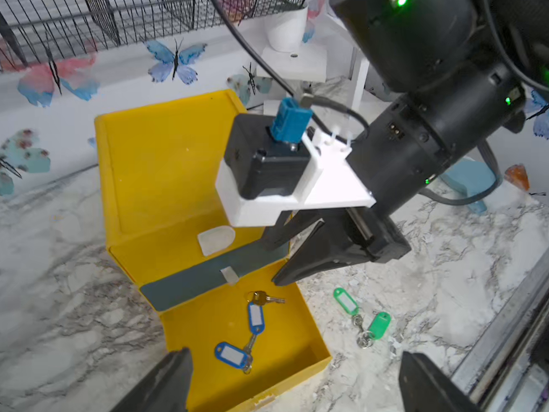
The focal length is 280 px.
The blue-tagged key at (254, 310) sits 14.1 in from the gripper's fingertips.
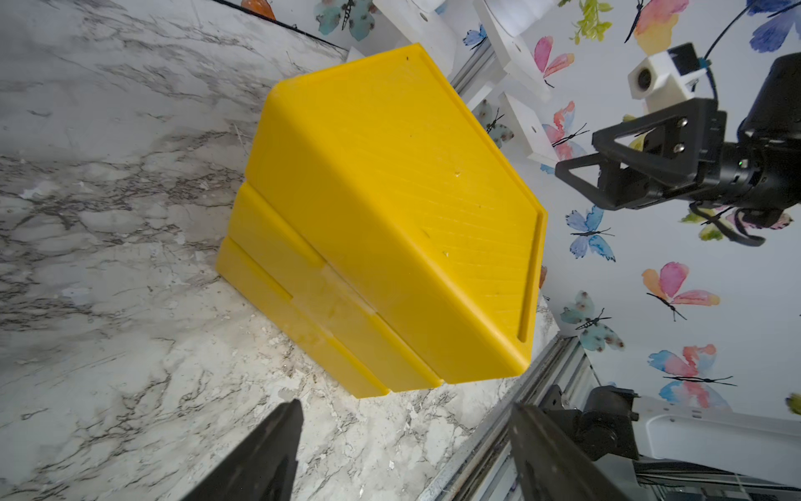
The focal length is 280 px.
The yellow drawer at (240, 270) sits 9.1 in from the gripper's fingertips.
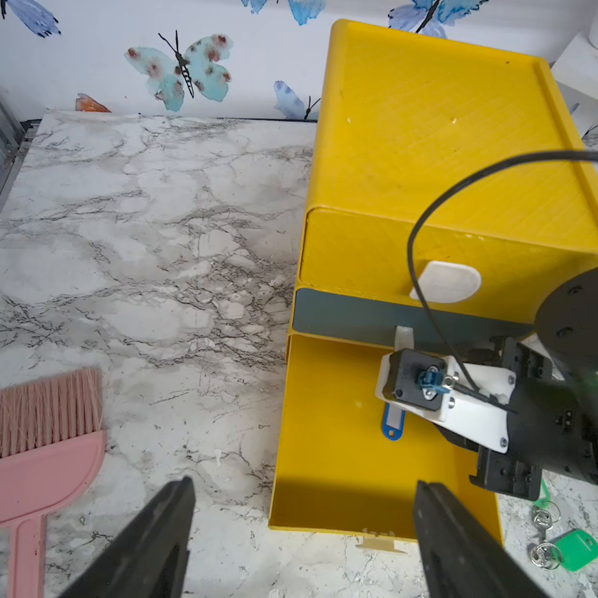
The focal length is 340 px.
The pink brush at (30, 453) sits 12.8 in from the gripper's fingertips.
